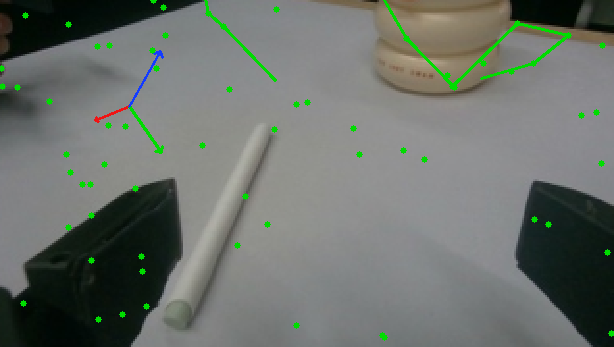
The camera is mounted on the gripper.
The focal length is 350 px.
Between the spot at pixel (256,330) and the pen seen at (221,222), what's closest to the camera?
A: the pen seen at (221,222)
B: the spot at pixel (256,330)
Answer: B
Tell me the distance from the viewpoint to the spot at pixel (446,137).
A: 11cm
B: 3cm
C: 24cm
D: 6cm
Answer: C
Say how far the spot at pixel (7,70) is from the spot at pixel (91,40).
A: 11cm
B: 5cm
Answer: A
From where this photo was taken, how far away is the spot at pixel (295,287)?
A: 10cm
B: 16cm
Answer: B
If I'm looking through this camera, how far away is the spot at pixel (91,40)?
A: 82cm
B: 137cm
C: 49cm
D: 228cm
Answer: C
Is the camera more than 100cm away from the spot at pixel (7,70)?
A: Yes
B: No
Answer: B
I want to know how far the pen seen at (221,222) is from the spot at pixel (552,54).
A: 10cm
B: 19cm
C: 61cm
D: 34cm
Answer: D
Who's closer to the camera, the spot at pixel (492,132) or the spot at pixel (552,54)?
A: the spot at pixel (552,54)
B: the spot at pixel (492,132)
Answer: B
